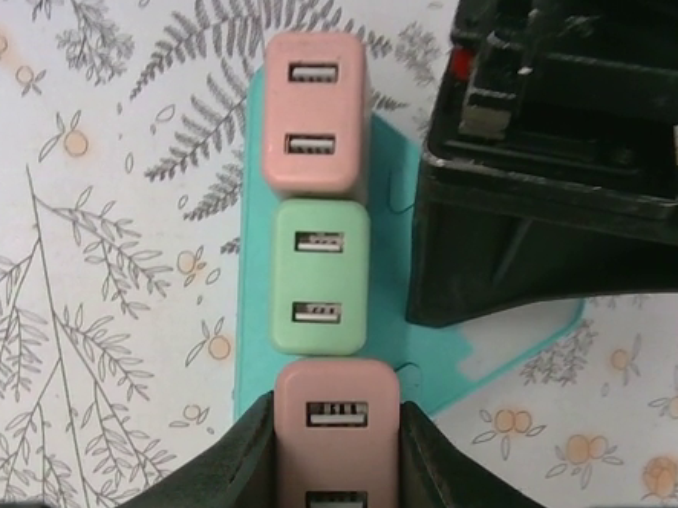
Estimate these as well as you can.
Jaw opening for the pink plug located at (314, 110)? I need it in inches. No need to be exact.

1

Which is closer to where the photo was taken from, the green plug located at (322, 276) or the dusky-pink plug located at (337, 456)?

dusky-pink plug

